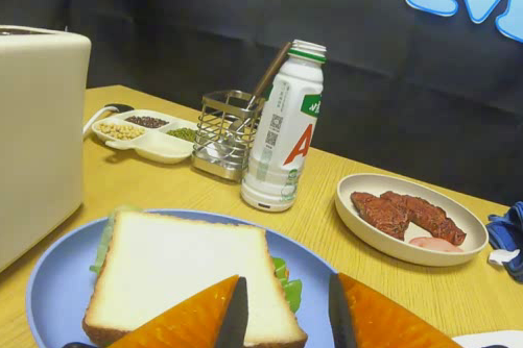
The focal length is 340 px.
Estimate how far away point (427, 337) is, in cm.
8.7
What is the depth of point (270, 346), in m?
0.142
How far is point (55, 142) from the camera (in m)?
0.198
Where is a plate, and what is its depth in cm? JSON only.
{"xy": [361, 181], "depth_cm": 47.7}
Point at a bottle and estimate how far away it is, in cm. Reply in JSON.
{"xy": [287, 121], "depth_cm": 33.7}
